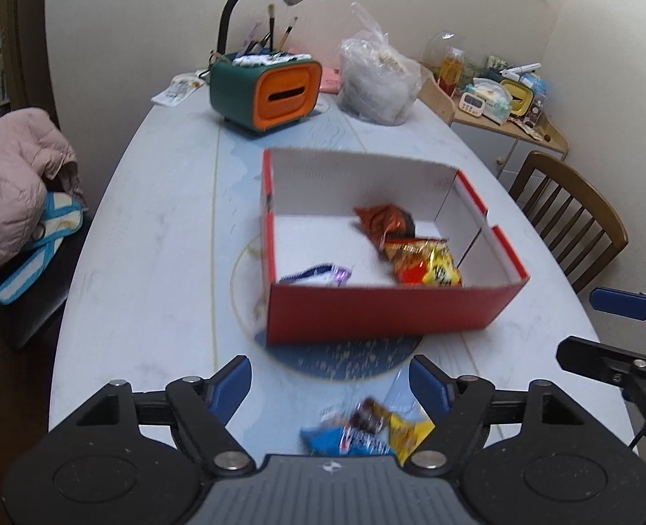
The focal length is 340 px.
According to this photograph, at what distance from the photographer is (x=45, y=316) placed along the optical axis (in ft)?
1.929

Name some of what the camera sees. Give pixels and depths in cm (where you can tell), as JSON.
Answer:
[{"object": "orange-green tissue box", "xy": [267, 94], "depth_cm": 55.6}, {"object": "red-yellow snack bag", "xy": [424, 265], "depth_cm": 37.4}, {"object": "purple candy", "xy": [319, 274], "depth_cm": 38.9}, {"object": "pink jacket", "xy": [11, 180]}, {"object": "red cardboard box", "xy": [393, 308], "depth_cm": 30.5}, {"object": "wooden chair", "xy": [568, 216], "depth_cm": 92.7}]

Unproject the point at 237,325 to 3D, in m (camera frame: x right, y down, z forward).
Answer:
(-0.092, 0.067, 0.346)

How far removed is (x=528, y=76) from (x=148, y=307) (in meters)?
1.405

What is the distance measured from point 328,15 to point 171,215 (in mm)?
852

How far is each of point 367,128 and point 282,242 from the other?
1.413ft

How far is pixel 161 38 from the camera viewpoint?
776 millimetres

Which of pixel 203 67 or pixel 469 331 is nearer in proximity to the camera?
pixel 469 331

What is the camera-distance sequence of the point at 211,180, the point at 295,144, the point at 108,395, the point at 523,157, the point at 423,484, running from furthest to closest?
1. the point at 523,157
2. the point at 295,144
3. the point at 211,180
4. the point at 108,395
5. the point at 423,484

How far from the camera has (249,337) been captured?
33.9 centimetres

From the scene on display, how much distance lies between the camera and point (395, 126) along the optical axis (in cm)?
76.2

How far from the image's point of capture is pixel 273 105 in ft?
1.914

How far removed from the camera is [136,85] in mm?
867

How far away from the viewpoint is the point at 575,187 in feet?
2.778

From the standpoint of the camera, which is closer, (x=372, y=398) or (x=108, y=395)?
(x=108, y=395)

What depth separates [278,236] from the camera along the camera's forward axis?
0.443m

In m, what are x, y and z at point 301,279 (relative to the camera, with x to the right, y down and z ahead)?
(-0.024, 0.019, 0.380)

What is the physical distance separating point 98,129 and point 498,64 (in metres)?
1.486
